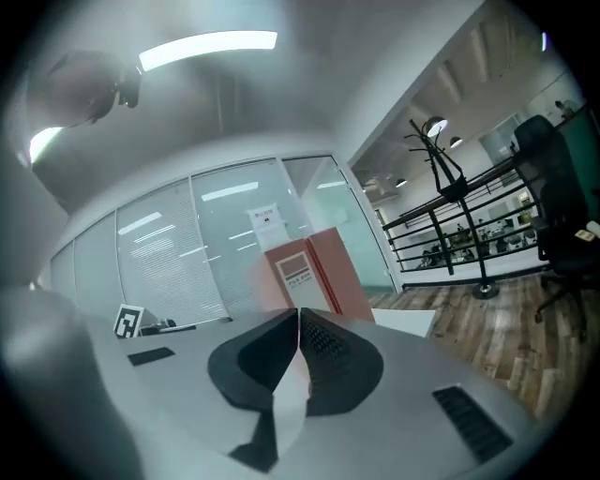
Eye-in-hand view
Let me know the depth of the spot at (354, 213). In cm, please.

The spot at (354, 213) sits about 207.6 cm away.

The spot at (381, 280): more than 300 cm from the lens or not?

No

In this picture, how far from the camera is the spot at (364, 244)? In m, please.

I'd say 2.103 m.

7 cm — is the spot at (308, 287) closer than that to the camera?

No

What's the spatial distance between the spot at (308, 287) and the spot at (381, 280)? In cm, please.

It comes to 228.2 cm.

